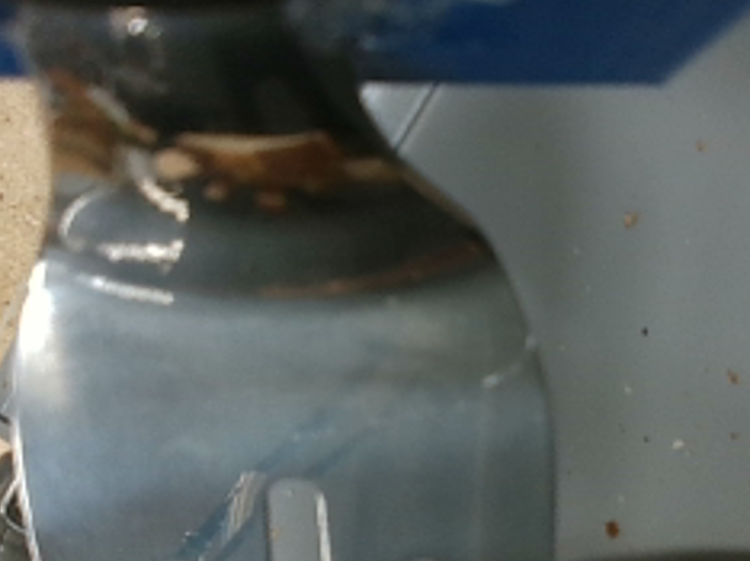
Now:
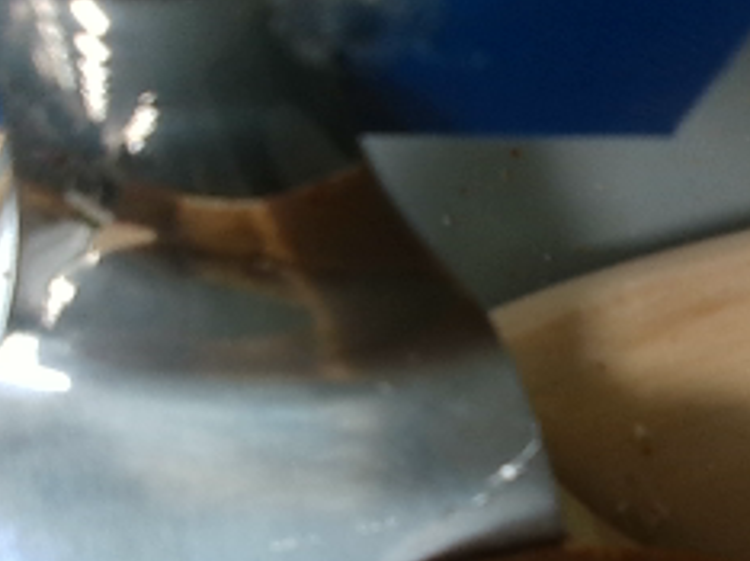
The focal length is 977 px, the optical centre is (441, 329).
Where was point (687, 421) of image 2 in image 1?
out of view
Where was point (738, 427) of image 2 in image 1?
out of view
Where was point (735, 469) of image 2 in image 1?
out of view
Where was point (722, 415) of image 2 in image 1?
out of view
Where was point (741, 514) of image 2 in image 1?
out of view
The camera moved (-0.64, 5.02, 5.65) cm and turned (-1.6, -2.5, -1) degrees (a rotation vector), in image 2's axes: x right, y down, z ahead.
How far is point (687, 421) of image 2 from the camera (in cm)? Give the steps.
Match in image 1: out of view, so can't triangulate
Depth ≈ 9.9 cm
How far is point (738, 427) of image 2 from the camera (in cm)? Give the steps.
Match in image 1: out of view, so can't triangulate
Depth ≈ 9.9 cm
